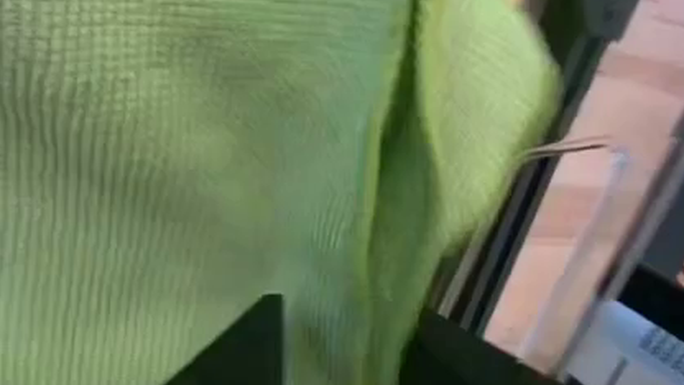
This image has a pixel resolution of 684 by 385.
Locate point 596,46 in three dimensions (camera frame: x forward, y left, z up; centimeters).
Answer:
(22.5, -10.1, 5.7)

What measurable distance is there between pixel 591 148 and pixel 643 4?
6.6 cm

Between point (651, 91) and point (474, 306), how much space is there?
13.7cm

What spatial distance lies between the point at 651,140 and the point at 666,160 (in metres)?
0.02

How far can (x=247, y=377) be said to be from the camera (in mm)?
68

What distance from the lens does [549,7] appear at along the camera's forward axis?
0.693ft

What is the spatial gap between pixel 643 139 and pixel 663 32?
0.177ft

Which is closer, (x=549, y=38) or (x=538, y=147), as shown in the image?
(x=549, y=38)

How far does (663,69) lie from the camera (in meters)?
0.27

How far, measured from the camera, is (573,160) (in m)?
0.27

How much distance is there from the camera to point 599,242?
1.012 ft

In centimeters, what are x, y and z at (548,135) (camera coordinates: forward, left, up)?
(24.7, -9.1, 2.5)

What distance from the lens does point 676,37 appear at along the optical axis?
26.8cm

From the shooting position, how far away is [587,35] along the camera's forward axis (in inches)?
8.59

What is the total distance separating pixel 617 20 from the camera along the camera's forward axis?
217 mm
